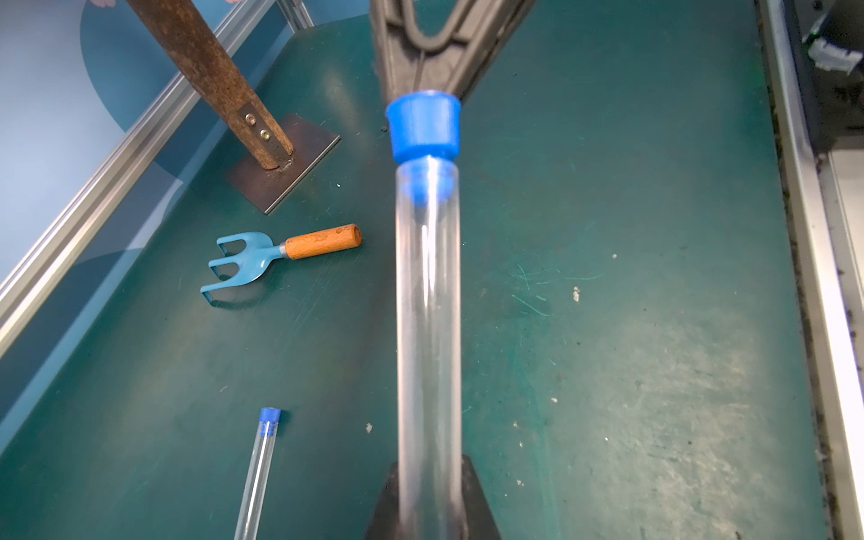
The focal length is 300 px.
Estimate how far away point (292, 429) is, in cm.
24.8
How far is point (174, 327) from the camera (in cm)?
33.8
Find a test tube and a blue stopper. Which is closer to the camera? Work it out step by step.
Test tube: at (268, 422), depth ≈ 24.9 cm
Blue stopper: at (424, 113), depth ≈ 6.1 cm
Comparison: 6.1 < 24.9
Answer: blue stopper
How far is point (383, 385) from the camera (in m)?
0.241
